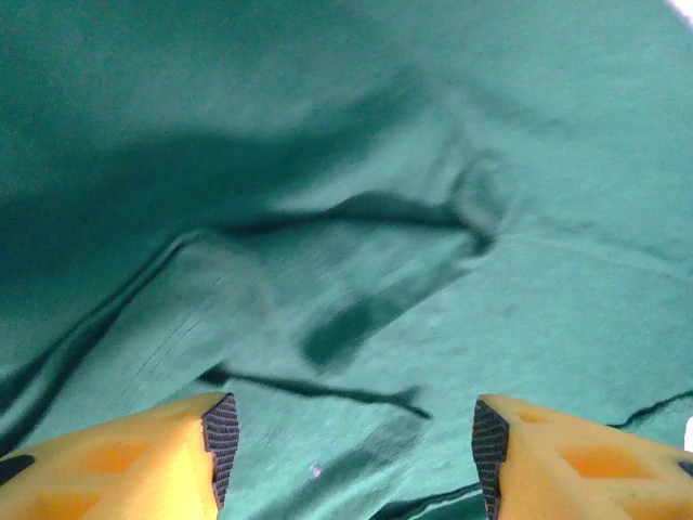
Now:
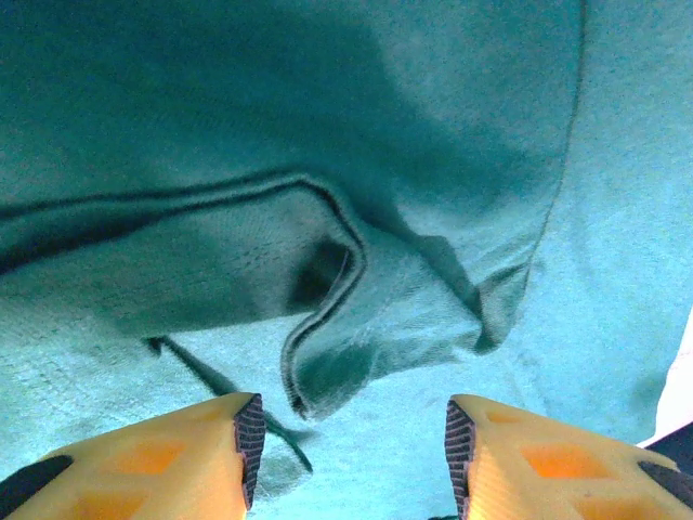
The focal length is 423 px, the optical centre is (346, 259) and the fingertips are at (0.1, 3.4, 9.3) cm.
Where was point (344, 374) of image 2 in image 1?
[345, 333]
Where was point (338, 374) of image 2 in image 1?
[339, 336]
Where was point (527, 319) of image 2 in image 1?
[530, 196]
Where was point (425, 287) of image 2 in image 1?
[366, 239]
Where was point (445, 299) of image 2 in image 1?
[400, 235]
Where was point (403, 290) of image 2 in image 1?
[337, 255]
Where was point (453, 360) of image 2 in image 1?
[463, 272]
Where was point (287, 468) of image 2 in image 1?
[408, 424]
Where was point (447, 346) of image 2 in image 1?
[448, 265]
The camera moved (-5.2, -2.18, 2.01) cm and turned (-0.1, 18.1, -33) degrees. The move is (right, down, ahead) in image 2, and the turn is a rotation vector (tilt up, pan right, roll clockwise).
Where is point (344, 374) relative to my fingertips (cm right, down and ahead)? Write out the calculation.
In image 1: (345, 333)
Lens distortion: small
Corrected for the turn = (345, 333) rotated by (0.1, -18.1, 33) degrees = (170, 284)
Parallax in x = 170 − 344 = -174 px
Pixels from centre = 170 − 346 = -176 px
Depth = (focal length × move right − pixels from centre × move ahead) ÷ parallax = (423 × (-5.2) − (-176) × 2.01) ÷ (-174) = (-2199.6 − (-353.76)) ÷ (-174) = -1845.84 ÷ (-174) = 10.6 cm
Right of the camera = (x − centre x) × depth ÷ focal length = (344 − 346) × 10.6 ÷ 423 = -0.1 cm
Down from the camera = (y − centre y) × depth ÷ focal length = (374 − 259) × 10.6 ÷ 423 = 2.9 cm
From the fingertips = (right, down, depth) − fingertips = (-0.1, 2.9, 10.6) − (0.1, 3.4, 9.3) = (-0.2, -0.5, 1.3) cm
Between the fingers? maybe
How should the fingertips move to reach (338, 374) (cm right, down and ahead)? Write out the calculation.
In image 1: (339, 336)
Lens distortion: small
Corrected for the turn = (339, 336) rotated by (0.1, -18.1, 33) degrees = (163, 284)
Parallax in x = 163 − 338 = -175 px
Pixels from centre = 163 − 346 = -183 px
Depth = (focal length × move right − pixels from centre × move ahead) ÷ parallax = (423 × (-5.2) − (-183) × 2.01) ÷ (-175) = (-2199.6 − (-367.83)) ÷ (-175) = -1831.77 ÷ (-175) = 10.5 cm
Right of the camera = (x − centre x) × depth ÷ focal length = (338 − 346) × 10.5 ÷ 423 = -0.2 cm
Down from the camera = (y − centre y) × depth ÷ focal length = (374 − 259) × 10.5 ÷ 423 = 2.9 cm
From the fingertips = (right, down, depth) − fingertips = (-0.2, 2.9, 10.5) − (0.1, 3.4, 9.3) = (-0.3, -0.5, 1.2) cm
Between the fingers? maybe
